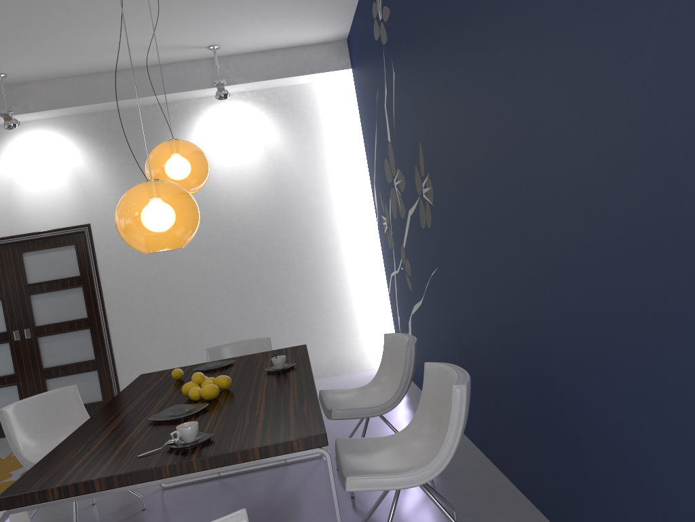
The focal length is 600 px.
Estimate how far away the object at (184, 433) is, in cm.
225.8
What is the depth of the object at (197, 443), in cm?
226.8
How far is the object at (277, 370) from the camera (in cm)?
340.3
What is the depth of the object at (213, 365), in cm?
383.4
